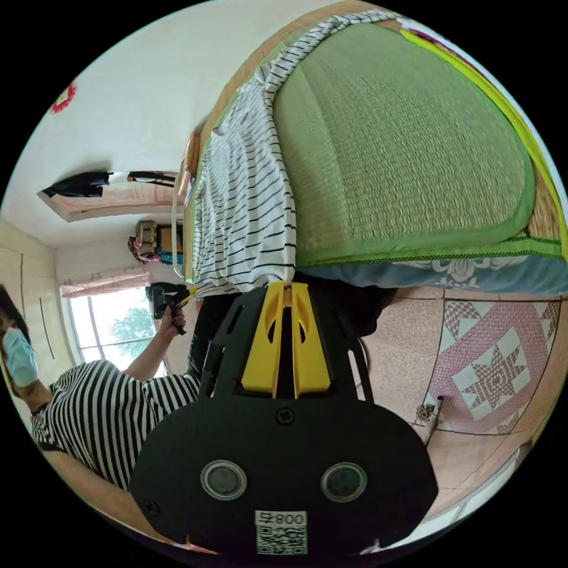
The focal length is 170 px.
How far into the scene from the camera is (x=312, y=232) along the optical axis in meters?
0.22

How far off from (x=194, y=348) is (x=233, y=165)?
65.1 cm

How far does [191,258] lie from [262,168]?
3.048 ft

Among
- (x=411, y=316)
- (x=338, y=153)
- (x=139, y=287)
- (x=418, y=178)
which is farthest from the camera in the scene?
(x=139, y=287)

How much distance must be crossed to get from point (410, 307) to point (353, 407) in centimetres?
78.1

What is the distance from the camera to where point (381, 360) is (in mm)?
739

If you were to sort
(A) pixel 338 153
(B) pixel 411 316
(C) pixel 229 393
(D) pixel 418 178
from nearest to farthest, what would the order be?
(C) pixel 229 393 → (D) pixel 418 178 → (A) pixel 338 153 → (B) pixel 411 316

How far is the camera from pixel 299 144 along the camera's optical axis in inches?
8.63

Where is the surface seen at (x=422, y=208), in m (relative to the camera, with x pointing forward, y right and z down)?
(0.116, 0.131, -0.077)

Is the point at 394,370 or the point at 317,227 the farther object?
the point at 394,370

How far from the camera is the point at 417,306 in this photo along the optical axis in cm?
59.1

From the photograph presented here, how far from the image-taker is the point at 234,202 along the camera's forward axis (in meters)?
0.41

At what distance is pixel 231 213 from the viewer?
0.42m

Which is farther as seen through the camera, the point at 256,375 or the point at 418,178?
the point at 418,178

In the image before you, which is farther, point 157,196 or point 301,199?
point 157,196

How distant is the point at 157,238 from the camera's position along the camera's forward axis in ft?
7.72

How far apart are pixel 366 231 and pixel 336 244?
1.67 inches

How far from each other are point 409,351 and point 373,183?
0.79 m

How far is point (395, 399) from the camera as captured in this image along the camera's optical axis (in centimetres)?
66.7

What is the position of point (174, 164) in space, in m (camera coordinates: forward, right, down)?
(1.103, -1.083, -1.203)

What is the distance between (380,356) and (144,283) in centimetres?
415.5

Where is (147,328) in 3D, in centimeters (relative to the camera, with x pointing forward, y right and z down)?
(303.6, -330.4, 93.0)

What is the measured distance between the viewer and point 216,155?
1.713 ft
